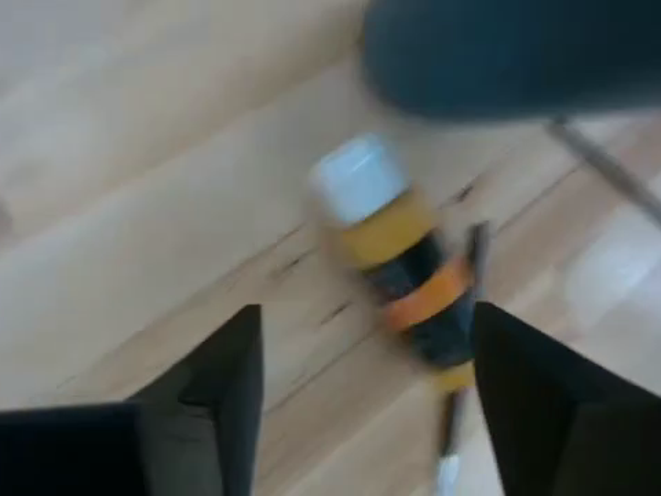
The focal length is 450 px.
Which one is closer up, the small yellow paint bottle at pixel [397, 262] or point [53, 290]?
Point [53, 290]

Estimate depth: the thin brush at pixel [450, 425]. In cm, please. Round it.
About 20 cm

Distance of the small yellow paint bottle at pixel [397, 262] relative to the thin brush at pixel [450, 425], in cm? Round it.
About 9 cm

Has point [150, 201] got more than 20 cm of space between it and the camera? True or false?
False

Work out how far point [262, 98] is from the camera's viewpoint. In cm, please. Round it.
About 16 cm

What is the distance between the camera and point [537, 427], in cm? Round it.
About 7 cm

